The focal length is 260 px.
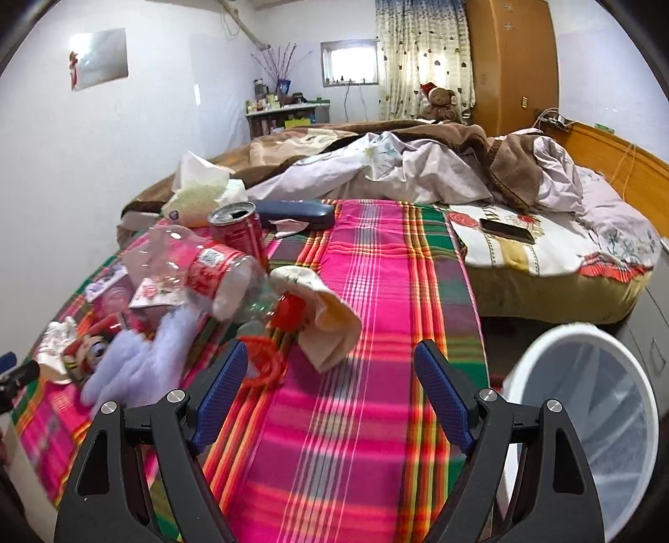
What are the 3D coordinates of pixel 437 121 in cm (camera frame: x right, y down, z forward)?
(101.1, -144.9, 190.6)

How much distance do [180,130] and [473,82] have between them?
98.92 inches

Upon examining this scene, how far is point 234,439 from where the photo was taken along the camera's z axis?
14.2 cm

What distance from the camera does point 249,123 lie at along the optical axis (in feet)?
7.03

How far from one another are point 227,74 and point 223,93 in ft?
0.68

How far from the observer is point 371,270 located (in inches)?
10.79

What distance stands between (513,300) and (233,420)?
60.5 centimetres

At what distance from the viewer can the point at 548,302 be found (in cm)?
45.6

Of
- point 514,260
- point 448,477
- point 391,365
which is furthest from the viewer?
point 514,260

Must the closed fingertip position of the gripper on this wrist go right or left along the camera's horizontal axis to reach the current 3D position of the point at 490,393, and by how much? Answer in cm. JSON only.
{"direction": "right", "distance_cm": 5.5}

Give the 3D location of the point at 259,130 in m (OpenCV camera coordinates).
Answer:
(-0.685, -1.481, 2.213)

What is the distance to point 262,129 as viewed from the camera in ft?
7.26

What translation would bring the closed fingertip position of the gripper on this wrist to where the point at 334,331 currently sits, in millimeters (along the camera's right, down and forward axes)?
(3, 1, 50)

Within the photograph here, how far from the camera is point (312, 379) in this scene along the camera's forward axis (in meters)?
0.18

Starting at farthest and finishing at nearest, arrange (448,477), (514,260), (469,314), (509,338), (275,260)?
(509,338)
(514,260)
(275,260)
(469,314)
(448,477)

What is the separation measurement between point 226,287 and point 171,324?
0.222ft

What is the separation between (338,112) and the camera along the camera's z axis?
2267 millimetres

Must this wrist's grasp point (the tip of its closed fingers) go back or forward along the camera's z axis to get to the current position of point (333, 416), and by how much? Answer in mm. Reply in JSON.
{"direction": "forward", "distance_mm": 26}

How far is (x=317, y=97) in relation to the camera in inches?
85.97

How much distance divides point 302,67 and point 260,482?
2.98m

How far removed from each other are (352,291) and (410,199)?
493mm

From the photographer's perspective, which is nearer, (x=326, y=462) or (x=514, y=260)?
(x=326, y=462)

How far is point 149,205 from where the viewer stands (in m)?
0.60

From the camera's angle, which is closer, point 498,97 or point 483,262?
point 483,262

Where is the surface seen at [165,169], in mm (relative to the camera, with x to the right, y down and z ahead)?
(-1083, -719, 1354)

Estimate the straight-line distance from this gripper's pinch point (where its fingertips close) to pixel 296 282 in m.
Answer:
0.06

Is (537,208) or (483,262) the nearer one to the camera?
(483,262)
